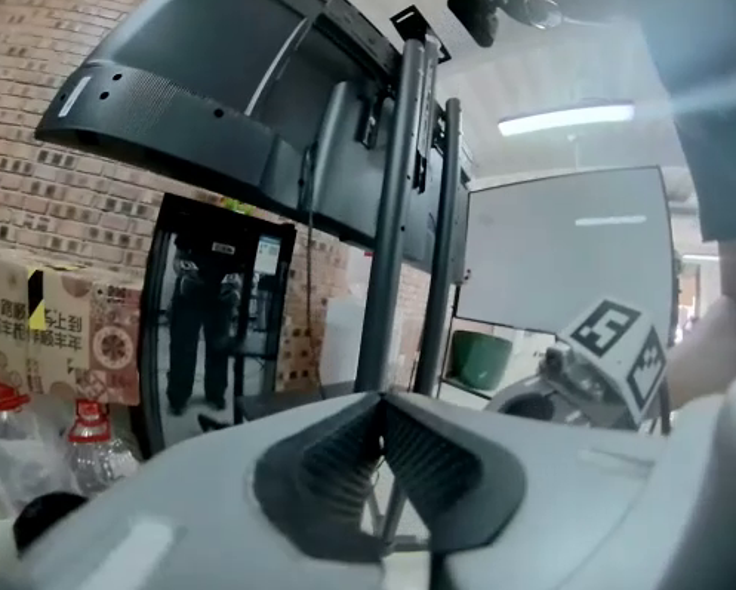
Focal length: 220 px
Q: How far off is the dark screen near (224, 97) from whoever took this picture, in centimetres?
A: approximately 21.6 cm
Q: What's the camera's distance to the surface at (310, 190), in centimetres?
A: approximately 32.3 cm
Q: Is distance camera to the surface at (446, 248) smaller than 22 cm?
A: no
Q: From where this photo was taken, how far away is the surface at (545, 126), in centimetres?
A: approximately 117.1 cm
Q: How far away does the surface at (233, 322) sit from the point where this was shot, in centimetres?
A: approximately 55.1 cm
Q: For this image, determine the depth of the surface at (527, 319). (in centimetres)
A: approximately 100.4 cm
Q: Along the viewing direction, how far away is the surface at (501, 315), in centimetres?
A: approximately 112.2 cm
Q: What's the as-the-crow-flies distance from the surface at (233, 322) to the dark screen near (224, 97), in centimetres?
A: approximately 51.5 cm
